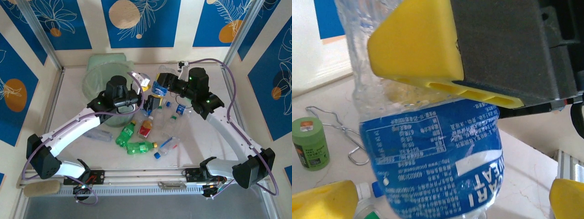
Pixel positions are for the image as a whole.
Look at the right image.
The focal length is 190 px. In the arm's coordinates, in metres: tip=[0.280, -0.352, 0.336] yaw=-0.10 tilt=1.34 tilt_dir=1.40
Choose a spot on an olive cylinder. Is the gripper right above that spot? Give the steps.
Olive cylinder: at (309, 142)
Where the gripper would land: (452, 189)
Gap right in the image ≈ -0.198 m
Gap up in the image ≈ 0.181 m
Image right, in the arm's axes = (cos(yaw), sin(yaw)) = (cos(-0.10), sin(-0.10)) = (0.995, -0.100)
Image up, in the arm's axes = (-sin(yaw), cos(yaw)) = (0.100, 0.995)
Move = gap right × image right + gap up × image up = -0.198 × (0.995, -0.100) + 0.181 × (0.100, 0.995) = (-0.179, 0.200) m
Goal = tip + move = (0.280, -0.352) + (-0.179, 0.200) = (0.101, -0.152) m
Length of the move = √((-0.179)² + 0.200²) = 0.268 m
Lined up (within 0.02 m)? 0.268 ≥ 0.02, so no
